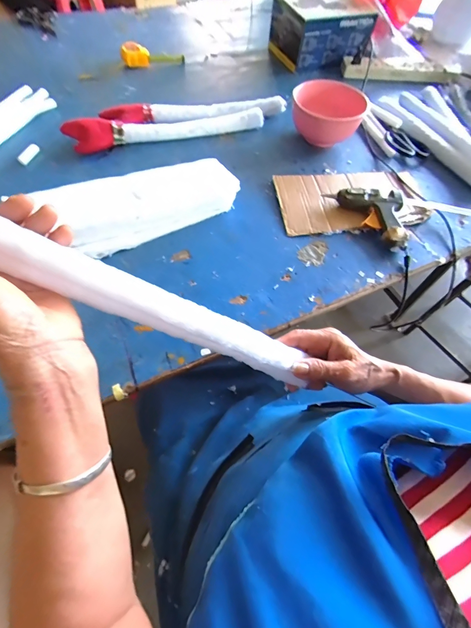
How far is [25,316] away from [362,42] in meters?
1.02

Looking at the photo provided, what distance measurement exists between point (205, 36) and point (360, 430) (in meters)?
1.13

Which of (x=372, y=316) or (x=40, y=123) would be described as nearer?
(x=40, y=123)

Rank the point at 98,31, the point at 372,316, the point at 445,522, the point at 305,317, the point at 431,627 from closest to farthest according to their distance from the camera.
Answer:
the point at 431,627, the point at 445,522, the point at 305,317, the point at 98,31, the point at 372,316

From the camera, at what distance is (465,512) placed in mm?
164

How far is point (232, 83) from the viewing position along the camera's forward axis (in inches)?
30.59

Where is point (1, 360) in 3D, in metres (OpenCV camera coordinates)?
(-0.139, 0.028, 0.180)

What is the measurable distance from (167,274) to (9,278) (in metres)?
0.25

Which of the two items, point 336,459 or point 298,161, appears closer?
point 336,459

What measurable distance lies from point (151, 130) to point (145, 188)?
195 millimetres

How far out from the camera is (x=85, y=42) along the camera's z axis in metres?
0.82

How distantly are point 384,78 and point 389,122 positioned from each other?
0.743 feet

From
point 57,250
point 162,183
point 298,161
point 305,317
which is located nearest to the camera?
point 57,250

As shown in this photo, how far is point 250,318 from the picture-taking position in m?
0.42

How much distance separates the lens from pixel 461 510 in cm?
16.6

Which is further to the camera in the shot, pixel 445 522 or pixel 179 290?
pixel 179 290

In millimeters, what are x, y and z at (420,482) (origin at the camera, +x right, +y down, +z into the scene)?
(112, 103, 184)

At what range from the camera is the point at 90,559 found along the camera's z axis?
0.641 ft

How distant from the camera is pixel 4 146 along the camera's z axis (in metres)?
0.57

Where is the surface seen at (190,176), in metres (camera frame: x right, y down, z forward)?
(-0.073, -0.224, 0.493)

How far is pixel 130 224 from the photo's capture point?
0.46 meters

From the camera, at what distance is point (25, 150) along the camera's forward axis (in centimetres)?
55.6

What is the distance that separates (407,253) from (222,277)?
30.2 cm
